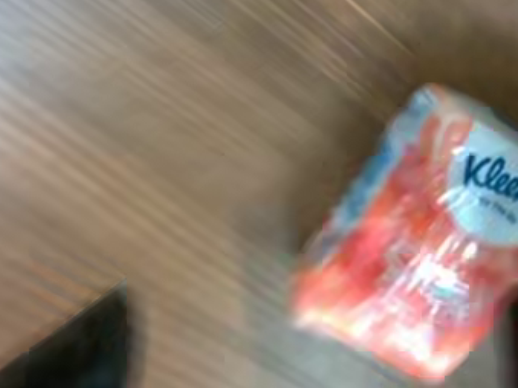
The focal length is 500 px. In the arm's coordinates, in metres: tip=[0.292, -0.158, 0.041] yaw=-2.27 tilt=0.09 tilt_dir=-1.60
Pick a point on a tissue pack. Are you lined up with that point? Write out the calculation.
Tissue pack: at (436, 237)
Spot straight below the gripper: (306, 182)
Offset right in the image ≈ 0.030 m
Offset up in the image ≈ -0.001 m
Image right, in the arm's axes = (cos(yaw), sin(yaw)) = (cos(-2.27), sin(-2.27)) = (-0.644, -0.765)
Image up, in the arm's axes = (-sin(yaw), cos(yaw)) = (0.765, -0.644)
Move = offset right · image right + offset up · image up = 0.030 · (-0.644, -0.765) + (-0.001) · (0.765, -0.644) = (-0.020, -0.022) m
New position = tip + move = (0.292, -0.158) + (-0.020, -0.022) = (0.272, -0.180) m
Distance to move = √((-0.020)² + (-0.022)²) = 0.030 m
Lined up (within 0.02 m)? 0.030 ≥ 0.02, so no
